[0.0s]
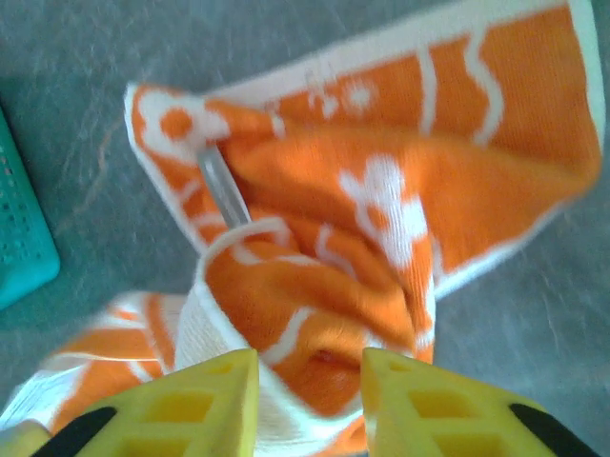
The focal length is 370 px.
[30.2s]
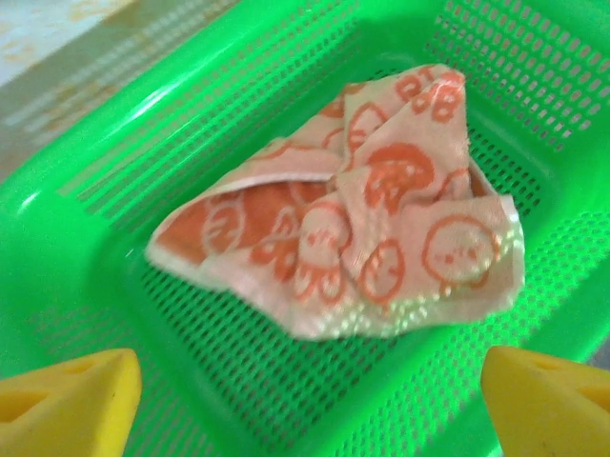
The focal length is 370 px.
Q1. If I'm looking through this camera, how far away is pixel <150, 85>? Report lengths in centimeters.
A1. 21.9 centimeters

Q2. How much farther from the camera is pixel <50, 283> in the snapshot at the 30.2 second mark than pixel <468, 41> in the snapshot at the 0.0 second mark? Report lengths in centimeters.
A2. 5.4 centimeters

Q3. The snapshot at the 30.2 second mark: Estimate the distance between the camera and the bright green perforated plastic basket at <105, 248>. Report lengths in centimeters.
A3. 26.4 centimeters

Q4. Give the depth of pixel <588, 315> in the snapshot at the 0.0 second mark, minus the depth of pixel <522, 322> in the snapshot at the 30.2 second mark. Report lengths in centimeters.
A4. -3.3 centimeters

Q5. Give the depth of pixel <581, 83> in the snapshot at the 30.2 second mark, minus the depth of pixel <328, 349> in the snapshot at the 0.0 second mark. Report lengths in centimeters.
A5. 9.5 centimeters

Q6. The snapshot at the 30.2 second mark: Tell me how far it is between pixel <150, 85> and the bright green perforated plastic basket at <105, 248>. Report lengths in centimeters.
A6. 12.0 centimeters

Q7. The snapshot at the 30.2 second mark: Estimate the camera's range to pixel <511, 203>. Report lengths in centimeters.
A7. 21.4 centimeters

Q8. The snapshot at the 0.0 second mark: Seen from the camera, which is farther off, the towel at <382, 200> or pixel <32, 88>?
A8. pixel <32, 88>

